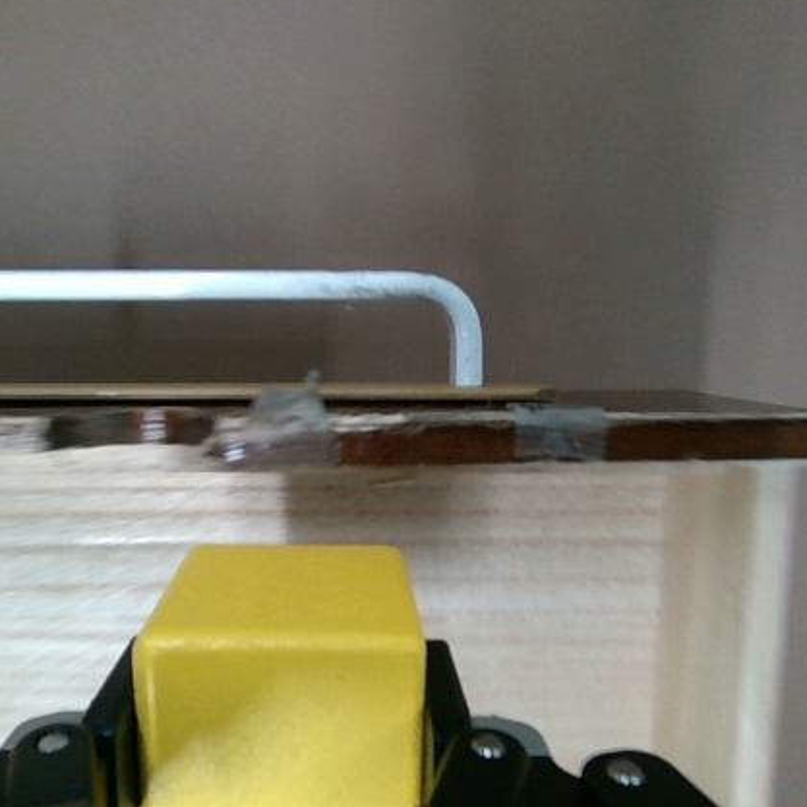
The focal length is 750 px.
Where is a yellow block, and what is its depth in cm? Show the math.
Location: (275, 655)
Opposite edges: (136, 707), (422, 707)
Apparent span = 422 − 136 = 286 px
True span ≈ 4.9 cm
Distance = focal length × true span ÷ apparent span = 750 × 4.9 ÷ 286 = 12.8 cm
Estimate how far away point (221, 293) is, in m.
0.20
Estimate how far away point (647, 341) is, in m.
0.34
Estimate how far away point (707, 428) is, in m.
0.16
